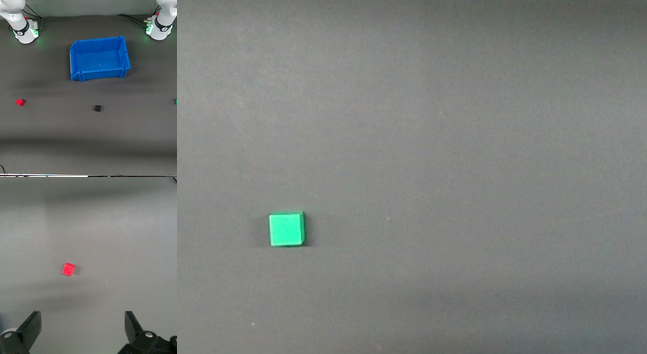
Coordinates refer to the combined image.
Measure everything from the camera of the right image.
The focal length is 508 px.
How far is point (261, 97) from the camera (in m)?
0.588
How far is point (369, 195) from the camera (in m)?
0.602
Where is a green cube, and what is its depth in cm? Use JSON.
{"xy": [286, 227], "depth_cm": 57.7}
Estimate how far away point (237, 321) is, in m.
0.633
